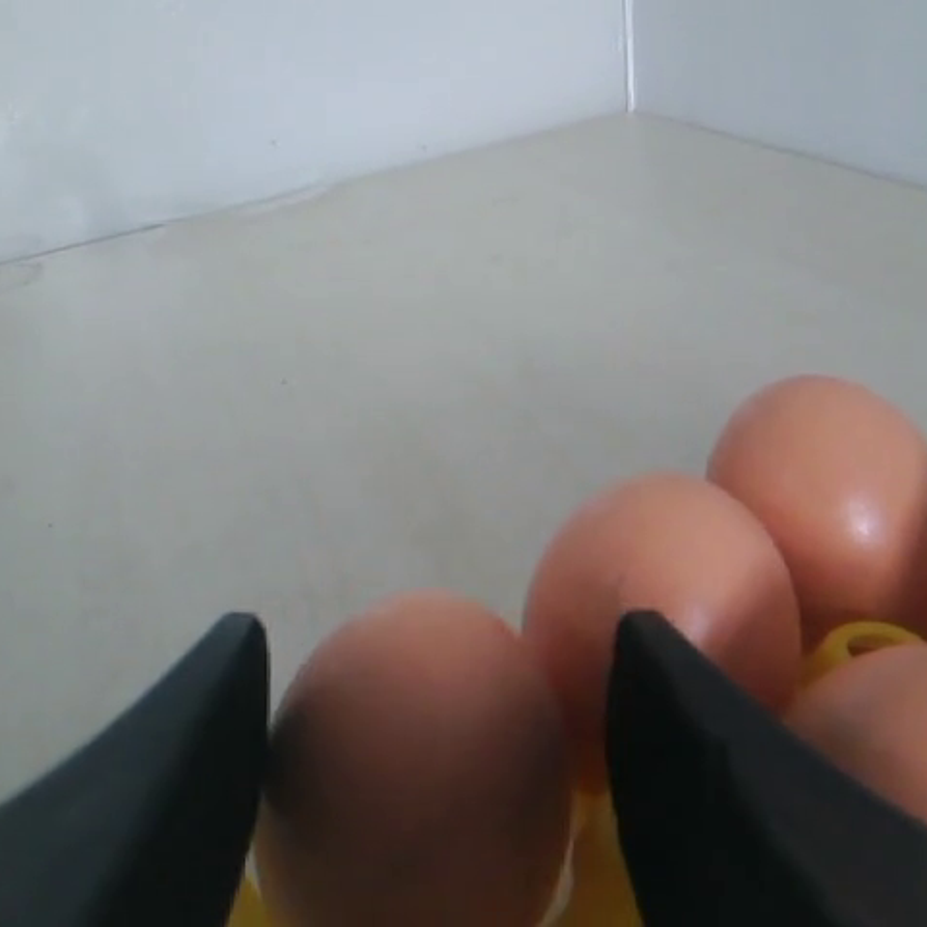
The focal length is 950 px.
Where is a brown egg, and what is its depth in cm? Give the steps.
Pixel: (418, 802)
Endpoints: (271, 758), (566, 758)
Size in the image = 566 - 271 = 295 px
Physical size ≈ 3.5 cm
Distance from the camera = focal length * physical size / size in the image = 950 * 3.5 / 295 = 11.3 cm
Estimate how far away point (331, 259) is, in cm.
49.4
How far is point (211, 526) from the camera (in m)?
0.295
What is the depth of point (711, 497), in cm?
15.3
